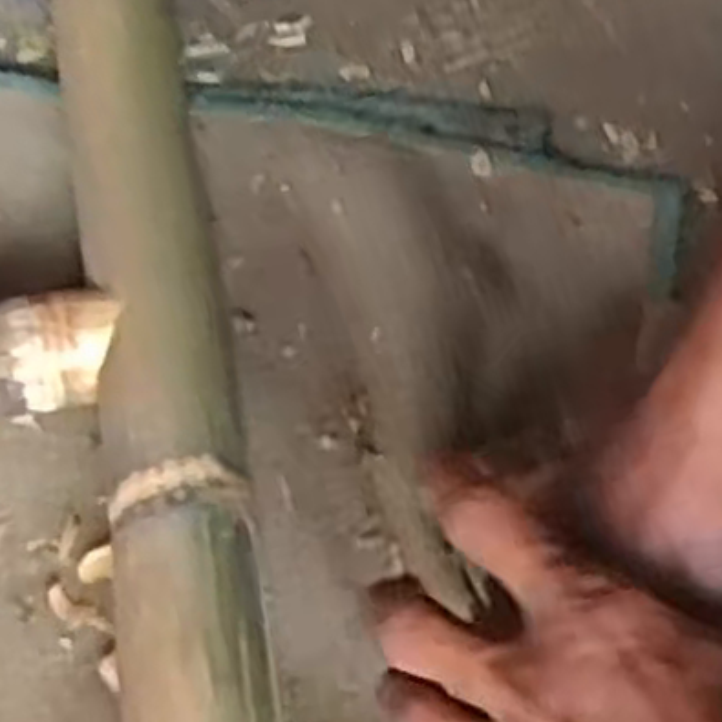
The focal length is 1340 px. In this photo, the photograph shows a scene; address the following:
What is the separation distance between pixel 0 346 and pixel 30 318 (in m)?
0.017

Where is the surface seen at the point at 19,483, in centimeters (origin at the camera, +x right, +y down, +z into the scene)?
(-15.1, 5.4, 59.2)

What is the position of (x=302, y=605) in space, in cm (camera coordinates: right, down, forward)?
(-2.4, 10.1, 55.1)

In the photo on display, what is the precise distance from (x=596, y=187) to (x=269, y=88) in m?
0.187

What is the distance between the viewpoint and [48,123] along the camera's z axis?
2.299 feet

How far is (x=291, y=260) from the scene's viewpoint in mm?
650

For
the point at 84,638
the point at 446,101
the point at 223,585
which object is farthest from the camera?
the point at 446,101

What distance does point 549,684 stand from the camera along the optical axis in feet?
1.136

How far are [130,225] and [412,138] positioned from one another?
0.162 meters

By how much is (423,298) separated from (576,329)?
0.075m

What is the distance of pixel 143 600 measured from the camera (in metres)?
0.491

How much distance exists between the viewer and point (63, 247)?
26.84 inches

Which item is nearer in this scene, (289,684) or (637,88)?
(289,684)

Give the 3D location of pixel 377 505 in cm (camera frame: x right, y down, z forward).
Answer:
(0.7, 6.3, 58.0)

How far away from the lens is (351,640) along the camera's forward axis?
53.9 cm

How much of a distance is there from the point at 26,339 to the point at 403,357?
16.7 centimetres

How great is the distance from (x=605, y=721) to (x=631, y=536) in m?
0.069

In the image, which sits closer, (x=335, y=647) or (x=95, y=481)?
(x=335, y=647)

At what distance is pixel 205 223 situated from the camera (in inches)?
25.87

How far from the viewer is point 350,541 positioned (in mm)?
573

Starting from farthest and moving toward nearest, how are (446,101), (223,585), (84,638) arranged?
(446,101) → (84,638) → (223,585)

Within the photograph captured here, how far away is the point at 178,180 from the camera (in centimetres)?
66.5

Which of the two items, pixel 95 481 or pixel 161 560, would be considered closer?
pixel 161 560
